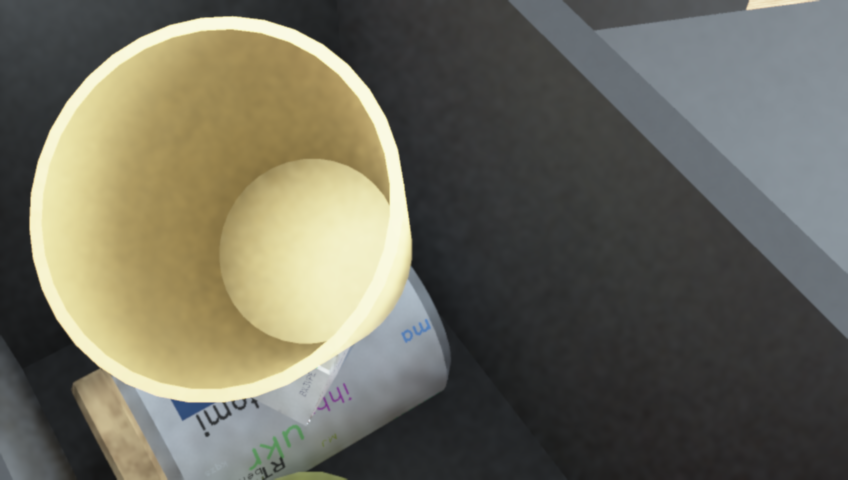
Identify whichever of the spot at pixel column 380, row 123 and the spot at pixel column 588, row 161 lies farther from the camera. The spot at pixel column 588, row 161 sits farther back.
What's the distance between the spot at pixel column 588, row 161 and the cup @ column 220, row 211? Estimated: 11.4 cm.
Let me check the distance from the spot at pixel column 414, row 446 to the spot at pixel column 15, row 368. I'd say 16.9 cm.
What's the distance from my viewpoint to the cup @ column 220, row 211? 33.4 cm or so.
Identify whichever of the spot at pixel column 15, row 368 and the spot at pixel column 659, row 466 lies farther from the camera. The spot at pixel column 15, row 368 is more distant.
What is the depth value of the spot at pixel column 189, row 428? 38.8 cm, roughly.
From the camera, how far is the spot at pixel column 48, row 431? That's 43.5 cm.
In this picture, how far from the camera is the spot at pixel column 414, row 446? Around 46.7 cm.
